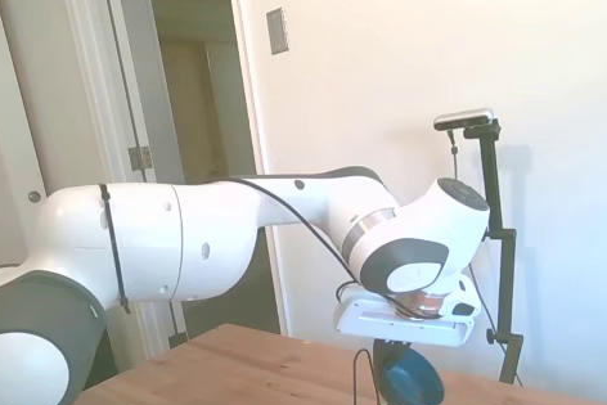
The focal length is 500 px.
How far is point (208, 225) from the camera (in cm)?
43.4
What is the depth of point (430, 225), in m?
0.561
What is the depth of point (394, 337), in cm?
73.1
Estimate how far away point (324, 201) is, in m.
0.615
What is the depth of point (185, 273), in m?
0.429
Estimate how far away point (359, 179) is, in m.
0.617
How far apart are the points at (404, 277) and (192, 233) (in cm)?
25.3
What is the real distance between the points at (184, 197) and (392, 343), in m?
0.430
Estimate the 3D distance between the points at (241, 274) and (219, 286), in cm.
2.6
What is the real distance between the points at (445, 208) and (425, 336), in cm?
23.5
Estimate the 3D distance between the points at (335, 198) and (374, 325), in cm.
20.6
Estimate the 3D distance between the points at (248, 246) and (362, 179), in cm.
21.3
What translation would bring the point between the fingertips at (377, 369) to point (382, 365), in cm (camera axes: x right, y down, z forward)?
0.4, -1.1, -2.4
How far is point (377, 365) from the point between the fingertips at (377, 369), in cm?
2.7
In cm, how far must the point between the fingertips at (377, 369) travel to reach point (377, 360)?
3.9
